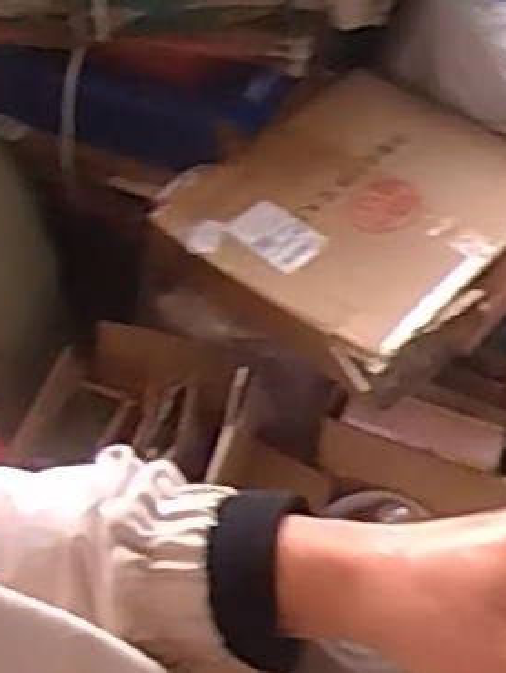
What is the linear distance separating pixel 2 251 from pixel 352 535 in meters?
1.171

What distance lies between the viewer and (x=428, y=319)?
1.285 meters

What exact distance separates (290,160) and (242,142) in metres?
0.120

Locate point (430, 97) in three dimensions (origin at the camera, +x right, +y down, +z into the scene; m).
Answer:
(0.259, -0.350, 1.531)

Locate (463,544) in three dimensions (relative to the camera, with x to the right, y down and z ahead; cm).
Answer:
(7.7, 7.5, 39.9)

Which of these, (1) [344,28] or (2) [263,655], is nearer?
(2) [263,655]

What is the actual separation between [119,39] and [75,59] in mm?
83

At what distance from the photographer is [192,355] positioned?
4.677ft

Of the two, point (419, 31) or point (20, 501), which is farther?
point (419, 31)

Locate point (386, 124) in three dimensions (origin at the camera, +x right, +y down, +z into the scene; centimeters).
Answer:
(19.0, -30.2, 149.8)

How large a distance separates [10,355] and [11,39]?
1.425 feet

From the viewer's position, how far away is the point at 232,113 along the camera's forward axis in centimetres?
153.6

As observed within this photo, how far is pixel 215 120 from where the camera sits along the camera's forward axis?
5.063 feet

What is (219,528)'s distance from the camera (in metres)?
0.429

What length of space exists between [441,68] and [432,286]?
0.383m

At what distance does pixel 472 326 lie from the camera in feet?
4.289

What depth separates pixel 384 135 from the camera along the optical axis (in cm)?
148.5

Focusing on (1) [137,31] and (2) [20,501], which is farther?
(1) [137,31]

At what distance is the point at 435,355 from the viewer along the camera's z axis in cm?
130.0

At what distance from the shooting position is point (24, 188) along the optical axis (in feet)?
5.428

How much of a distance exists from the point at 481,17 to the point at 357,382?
0.562 m
